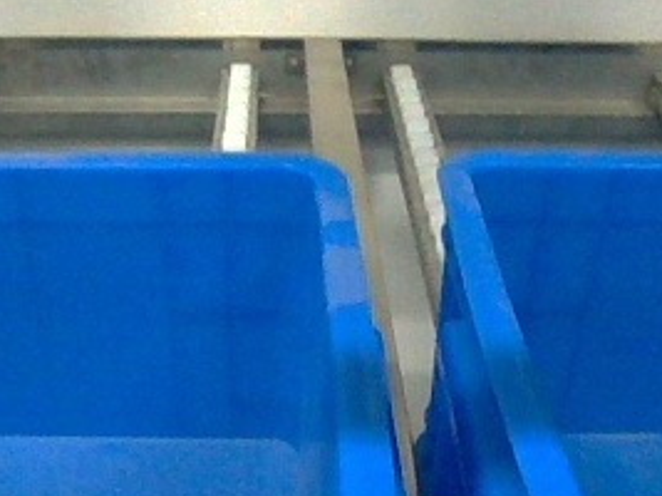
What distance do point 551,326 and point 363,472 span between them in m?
0.235

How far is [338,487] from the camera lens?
27.2 cm

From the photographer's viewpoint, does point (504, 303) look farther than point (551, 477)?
Yes

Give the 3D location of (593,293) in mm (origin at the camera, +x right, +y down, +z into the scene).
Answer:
(124, 23, 478)

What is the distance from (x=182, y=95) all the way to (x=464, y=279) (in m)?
0.728

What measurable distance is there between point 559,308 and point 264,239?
14.4 cm

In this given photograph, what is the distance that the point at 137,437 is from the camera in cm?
50.4

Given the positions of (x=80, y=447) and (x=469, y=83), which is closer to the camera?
(x=80, y=447)

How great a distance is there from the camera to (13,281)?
18.07 inches

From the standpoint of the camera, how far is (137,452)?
0.499 m

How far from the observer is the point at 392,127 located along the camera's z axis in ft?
3.167

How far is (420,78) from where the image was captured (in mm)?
1060

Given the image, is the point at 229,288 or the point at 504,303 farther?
the point at 229,288

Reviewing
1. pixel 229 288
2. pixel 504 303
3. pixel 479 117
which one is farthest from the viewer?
pixel 479 117

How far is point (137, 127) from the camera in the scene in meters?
1.040

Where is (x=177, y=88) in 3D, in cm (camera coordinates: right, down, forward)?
(-15.5, -15.8, 104.7)

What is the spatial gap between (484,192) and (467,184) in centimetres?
2.6

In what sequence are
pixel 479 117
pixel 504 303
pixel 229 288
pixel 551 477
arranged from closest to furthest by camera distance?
pixel 551 477, pixel 504 303, pixel 229 288, pixel 479 117

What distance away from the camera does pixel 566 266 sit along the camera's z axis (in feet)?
1.543

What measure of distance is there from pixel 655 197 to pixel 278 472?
218 millimetres

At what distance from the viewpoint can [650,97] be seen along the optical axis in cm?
107.2

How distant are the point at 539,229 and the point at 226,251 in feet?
0.460

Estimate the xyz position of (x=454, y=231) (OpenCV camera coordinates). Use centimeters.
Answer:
(4.8, -0.5, 39.4)
